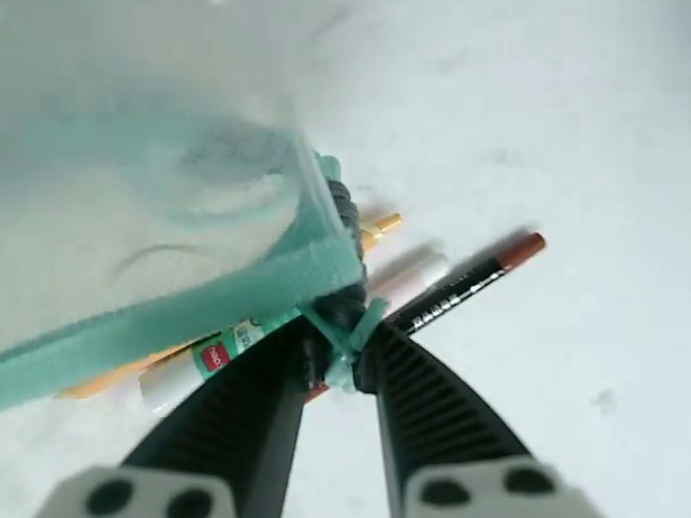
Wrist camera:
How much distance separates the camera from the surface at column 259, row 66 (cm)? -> 17.5 cm.
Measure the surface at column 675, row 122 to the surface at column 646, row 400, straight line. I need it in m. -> 0.166 m.
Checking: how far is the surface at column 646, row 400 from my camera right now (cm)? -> 30.4 cm.
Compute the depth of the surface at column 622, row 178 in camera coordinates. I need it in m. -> 0.243 m.
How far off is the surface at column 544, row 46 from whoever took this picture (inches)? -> 8.1 in.
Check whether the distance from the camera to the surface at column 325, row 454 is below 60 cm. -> Yes.
